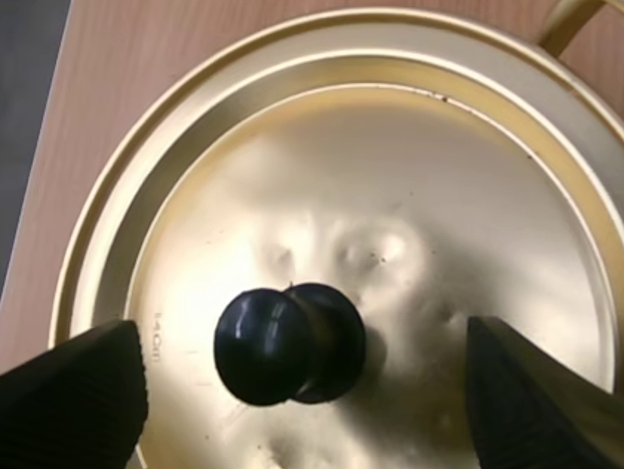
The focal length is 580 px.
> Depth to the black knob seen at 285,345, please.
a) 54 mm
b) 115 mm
b
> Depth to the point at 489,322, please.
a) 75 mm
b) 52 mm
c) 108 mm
c
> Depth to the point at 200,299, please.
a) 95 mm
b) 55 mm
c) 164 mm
c
